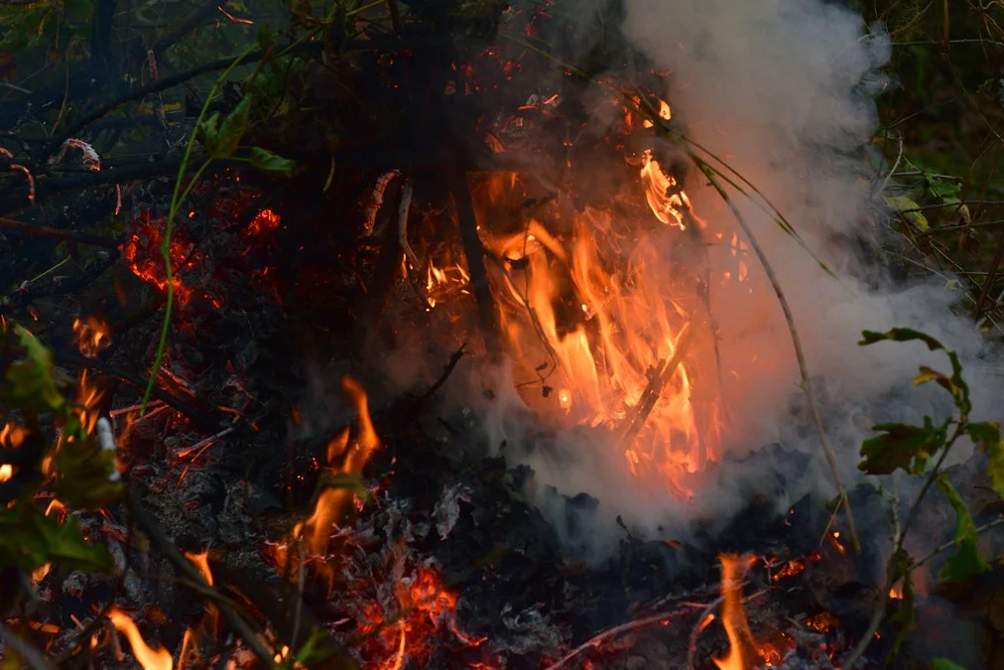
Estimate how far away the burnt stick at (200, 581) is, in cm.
120.7
